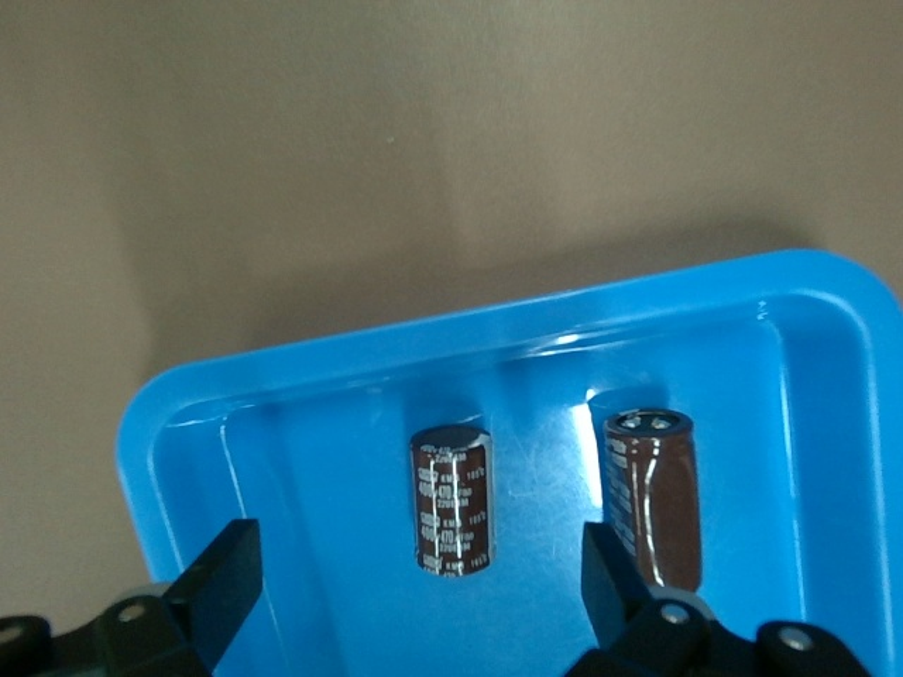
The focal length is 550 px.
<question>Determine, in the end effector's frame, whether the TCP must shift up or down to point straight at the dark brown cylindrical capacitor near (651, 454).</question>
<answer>up</answer>
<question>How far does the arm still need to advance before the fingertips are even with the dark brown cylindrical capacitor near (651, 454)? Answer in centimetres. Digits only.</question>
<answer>1.8</answer>
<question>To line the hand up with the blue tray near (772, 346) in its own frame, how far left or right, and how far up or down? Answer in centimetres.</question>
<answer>12.6 right, 5.8 up</answer>
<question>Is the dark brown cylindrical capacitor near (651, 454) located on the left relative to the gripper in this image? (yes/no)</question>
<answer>no</answer>
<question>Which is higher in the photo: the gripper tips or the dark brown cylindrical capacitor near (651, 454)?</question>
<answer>the dark brown cylindrical capacitor near (651, 454)</answer>
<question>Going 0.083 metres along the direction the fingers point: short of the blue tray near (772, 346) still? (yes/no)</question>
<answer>no</answer>
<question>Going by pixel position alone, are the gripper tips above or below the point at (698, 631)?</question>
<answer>above</answer>
